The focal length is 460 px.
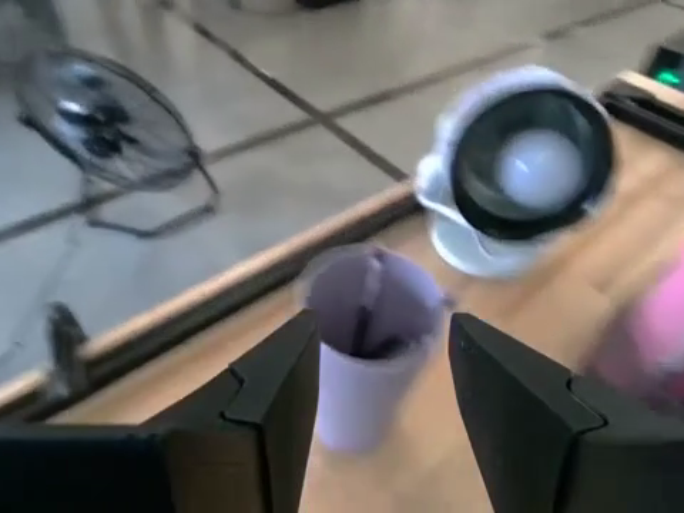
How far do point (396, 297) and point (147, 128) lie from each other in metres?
1.404

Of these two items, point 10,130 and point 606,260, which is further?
point 10,130

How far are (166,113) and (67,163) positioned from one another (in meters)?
0.764

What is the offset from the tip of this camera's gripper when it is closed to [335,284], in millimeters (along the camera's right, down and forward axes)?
(-14, -5, 146)

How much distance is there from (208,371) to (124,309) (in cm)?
119.4

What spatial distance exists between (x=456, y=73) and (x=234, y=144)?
1480 mm

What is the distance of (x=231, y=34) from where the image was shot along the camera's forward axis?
288.3 cm

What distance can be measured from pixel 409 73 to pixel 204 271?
6.060ft

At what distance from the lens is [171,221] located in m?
1.684

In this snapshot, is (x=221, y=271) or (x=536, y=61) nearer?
(x=221, y=271)

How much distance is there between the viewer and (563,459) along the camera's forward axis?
60mm

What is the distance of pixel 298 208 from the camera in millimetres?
1799

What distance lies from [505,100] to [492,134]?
2.6 cm

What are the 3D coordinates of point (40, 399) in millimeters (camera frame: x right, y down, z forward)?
(-200, 95, 304)

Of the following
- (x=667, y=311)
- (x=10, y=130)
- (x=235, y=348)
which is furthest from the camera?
(x=10, y=130)

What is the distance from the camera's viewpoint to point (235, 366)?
0.251 ft

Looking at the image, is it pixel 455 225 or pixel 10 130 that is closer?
pixel 455 225

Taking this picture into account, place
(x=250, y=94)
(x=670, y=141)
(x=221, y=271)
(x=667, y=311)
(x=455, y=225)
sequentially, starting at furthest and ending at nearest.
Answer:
(x=250, y=94), (x=221, y=271), (x=670, y=141), (x=455, y=225), (x=667, y=311)

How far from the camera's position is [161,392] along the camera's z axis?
1.079 ft

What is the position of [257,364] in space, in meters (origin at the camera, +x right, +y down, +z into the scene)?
(-0.014, 0.018, 0.077)

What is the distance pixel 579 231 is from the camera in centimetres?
48.7

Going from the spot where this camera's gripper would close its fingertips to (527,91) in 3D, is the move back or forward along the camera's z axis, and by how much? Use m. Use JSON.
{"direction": "forward", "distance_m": 0.203}

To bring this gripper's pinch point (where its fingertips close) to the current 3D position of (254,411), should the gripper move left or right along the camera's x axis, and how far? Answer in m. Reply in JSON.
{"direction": "left", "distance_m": 0.023}

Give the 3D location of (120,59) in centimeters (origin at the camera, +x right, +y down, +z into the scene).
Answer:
(-122.1, -108.8, 254.0)

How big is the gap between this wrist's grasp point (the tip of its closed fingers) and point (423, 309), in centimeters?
15.0

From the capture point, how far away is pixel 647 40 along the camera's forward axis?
330.7 centimetres

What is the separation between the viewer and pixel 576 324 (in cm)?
40.0
